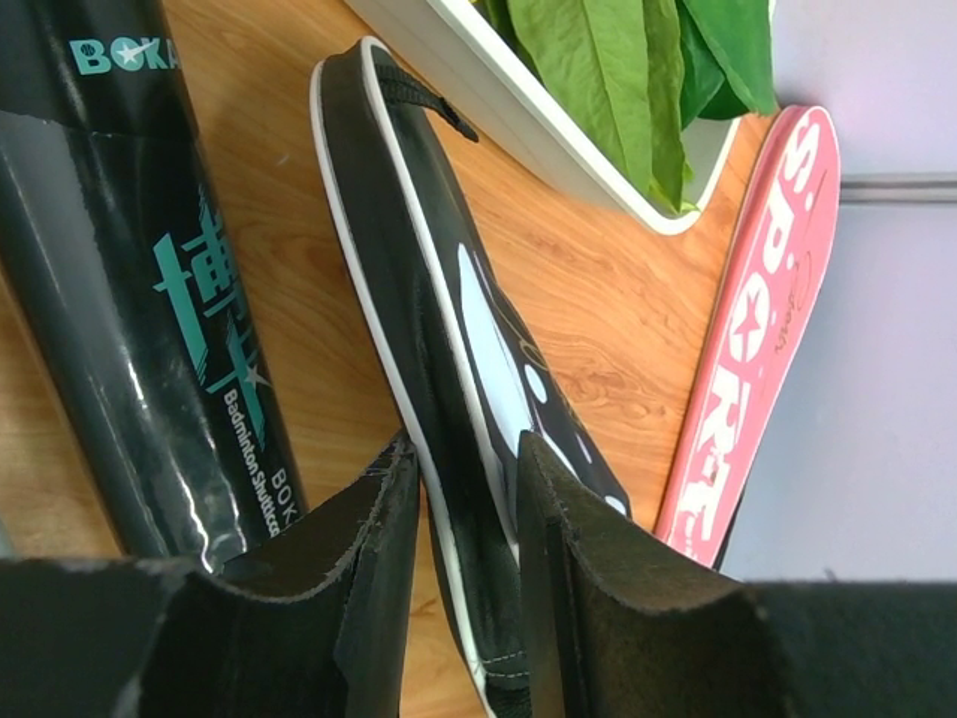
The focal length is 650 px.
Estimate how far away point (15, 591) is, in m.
0.032
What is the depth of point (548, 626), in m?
0.086
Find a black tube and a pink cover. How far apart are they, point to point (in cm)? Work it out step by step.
Black tube: at (50, 78), depth ~ 15.6 cm
Pink cover: at (781, 247), depth ~ 68.9 cm
Gap in the image plane ~ 43.7 cm
Depth gap = 68.9 - 15.6 = 53.3 cm
Straight-line distance = sqrt(gap in the image plane**2 + depth gap**2) = sqrt(43.7**2 + 53.3**2) = 68.9 cm
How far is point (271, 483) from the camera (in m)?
0.224
